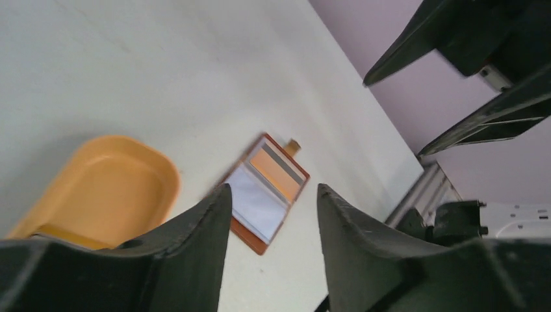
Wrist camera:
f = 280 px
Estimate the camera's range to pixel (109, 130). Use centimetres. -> 32.4cm.
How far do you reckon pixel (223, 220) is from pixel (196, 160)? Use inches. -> 10.3in.
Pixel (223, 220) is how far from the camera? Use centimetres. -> 12.0cm.
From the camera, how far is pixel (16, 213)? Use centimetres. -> 25.2cm.
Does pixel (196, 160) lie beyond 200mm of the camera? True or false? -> True.
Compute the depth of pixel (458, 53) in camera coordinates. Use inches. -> 8.9in.
